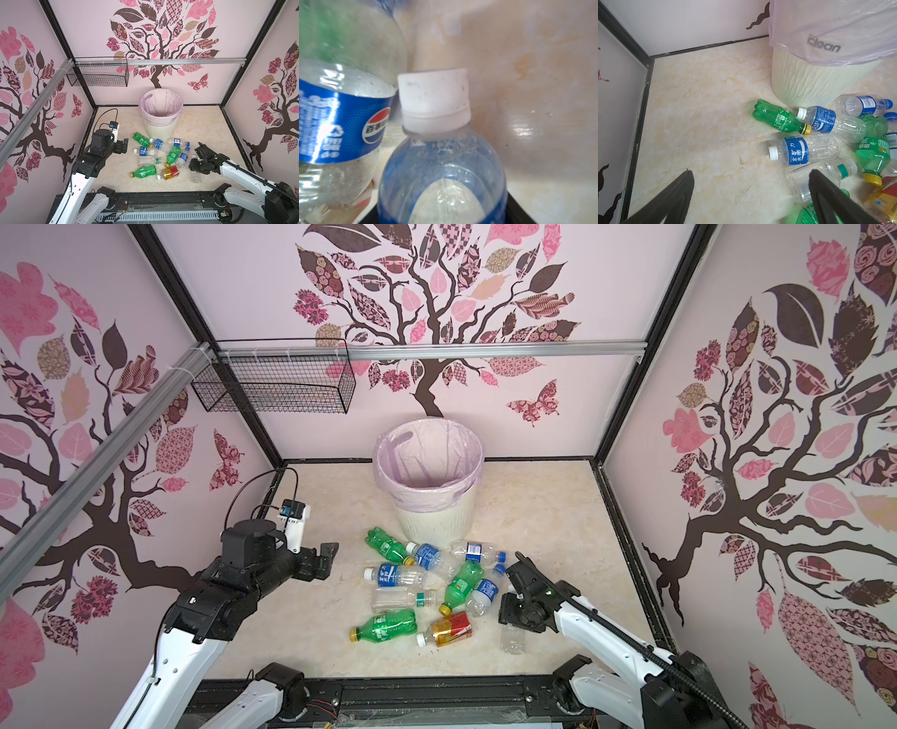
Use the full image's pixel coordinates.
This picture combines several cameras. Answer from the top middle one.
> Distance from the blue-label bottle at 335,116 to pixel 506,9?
The vector from pixel 506,9 to the blue-label bottle at 335,116 has a length of 4.5 inches.
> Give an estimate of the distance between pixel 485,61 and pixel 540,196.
Straight-line distance, pixel 485,61 to pixel 540,196: 4.4 inches.
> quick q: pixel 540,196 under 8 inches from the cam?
yes
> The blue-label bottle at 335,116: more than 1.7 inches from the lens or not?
yes
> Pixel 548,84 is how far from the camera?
Along the camera's viewing axis, pixel 548,84 is 3.3 inches out.
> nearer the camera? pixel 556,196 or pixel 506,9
Of pixel 556,196 and pixel 506,9, the lower depth value goes to pixel 506,9.
